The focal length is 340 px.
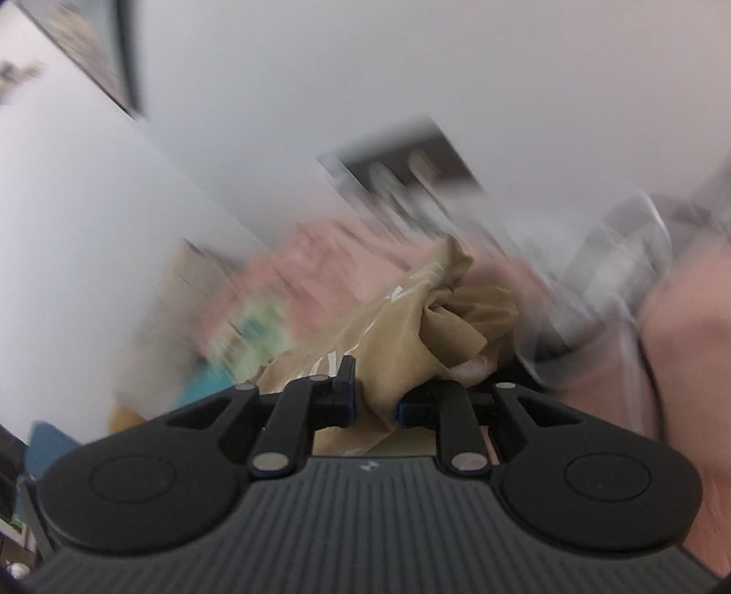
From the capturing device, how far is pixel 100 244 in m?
1.019

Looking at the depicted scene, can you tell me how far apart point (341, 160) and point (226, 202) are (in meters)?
0.838

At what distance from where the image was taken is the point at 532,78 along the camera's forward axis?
0.198m

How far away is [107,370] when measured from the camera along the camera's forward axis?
106.0 cm

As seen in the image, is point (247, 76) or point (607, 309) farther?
point (247, 76)

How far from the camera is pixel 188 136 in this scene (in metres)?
0.763

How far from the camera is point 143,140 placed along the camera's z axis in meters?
1.058

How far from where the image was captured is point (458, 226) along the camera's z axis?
16.38 inches

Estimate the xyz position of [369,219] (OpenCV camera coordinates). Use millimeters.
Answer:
(-4, -107, 551)

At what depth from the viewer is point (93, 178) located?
964mm

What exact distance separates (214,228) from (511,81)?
1.310 metres

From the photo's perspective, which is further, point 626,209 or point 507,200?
point 507,200

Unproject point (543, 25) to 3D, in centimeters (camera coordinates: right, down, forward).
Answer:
(11.3, -17.1, 15.3)

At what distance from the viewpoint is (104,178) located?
3.254 ft

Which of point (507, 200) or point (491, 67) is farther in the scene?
point (507, 200)

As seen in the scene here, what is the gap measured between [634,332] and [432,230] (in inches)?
12.85

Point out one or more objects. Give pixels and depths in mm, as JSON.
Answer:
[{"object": "white wall", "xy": [320, 91], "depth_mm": 358}]

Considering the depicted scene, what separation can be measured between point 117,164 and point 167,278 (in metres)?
0.527
